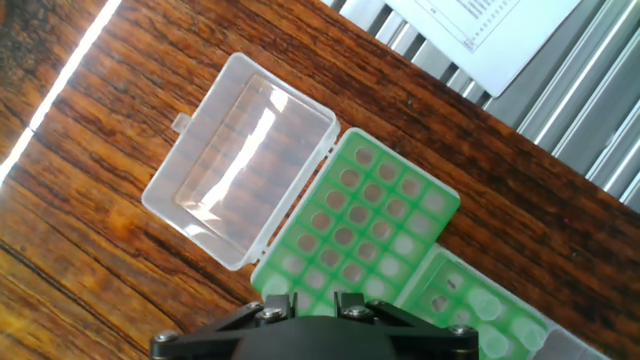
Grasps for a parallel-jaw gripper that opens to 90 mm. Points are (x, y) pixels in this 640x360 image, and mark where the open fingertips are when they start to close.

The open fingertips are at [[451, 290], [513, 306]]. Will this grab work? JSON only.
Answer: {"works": true}

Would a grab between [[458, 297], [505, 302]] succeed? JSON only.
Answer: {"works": true}

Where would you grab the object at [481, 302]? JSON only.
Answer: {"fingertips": [[460, 299], [502, 306]]}

